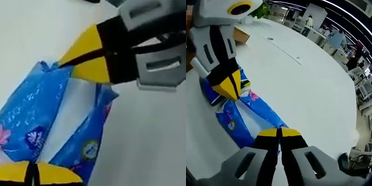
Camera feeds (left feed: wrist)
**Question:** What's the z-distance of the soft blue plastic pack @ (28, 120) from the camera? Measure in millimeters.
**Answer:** The soft blue plastic pack @ (28, 120) sits about 134 millimeters away.

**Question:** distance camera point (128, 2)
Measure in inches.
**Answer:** Point (128, 2) sits about 5.3 inches away.

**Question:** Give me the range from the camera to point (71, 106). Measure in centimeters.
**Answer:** Depth: 15.9 centimeters.

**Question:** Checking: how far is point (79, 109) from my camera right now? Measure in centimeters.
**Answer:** 16.1 centimeters, roughly.

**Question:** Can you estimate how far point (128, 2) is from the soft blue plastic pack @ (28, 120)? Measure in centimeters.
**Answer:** That's roughly 12.0 centimeters.

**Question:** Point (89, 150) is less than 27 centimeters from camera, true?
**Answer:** Yep

